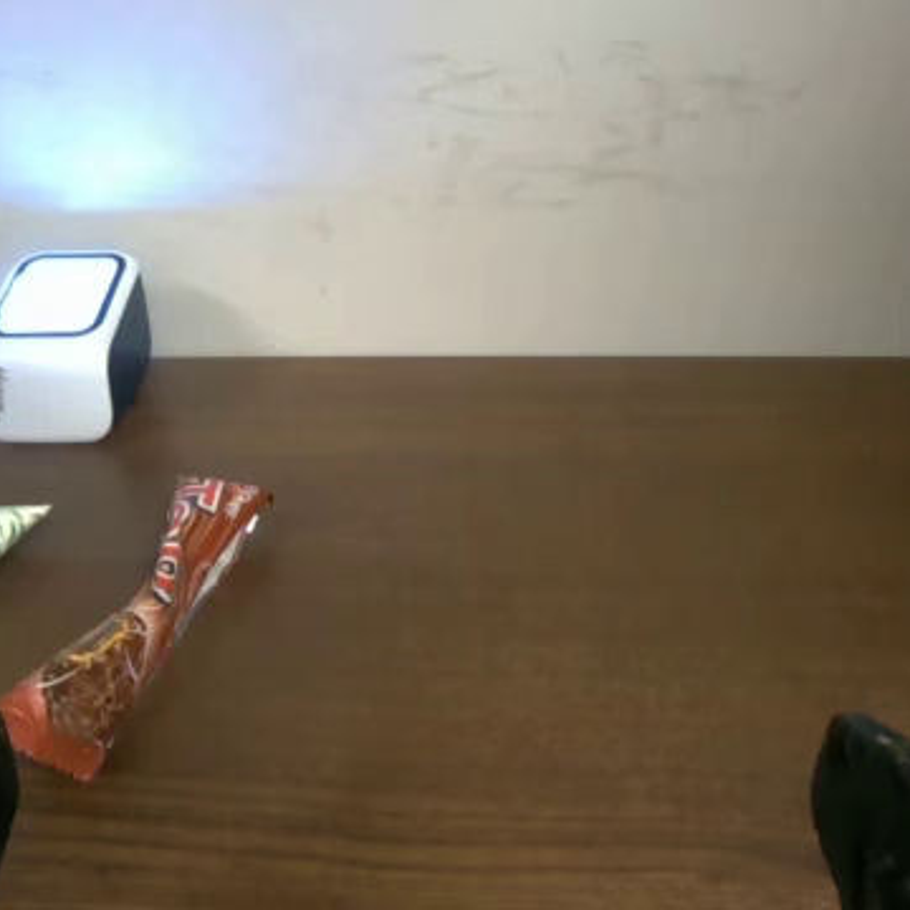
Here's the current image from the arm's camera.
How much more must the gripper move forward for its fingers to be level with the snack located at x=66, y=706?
About 6.5 in.

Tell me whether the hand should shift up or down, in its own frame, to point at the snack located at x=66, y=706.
Down.

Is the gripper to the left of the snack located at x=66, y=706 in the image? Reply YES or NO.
NO

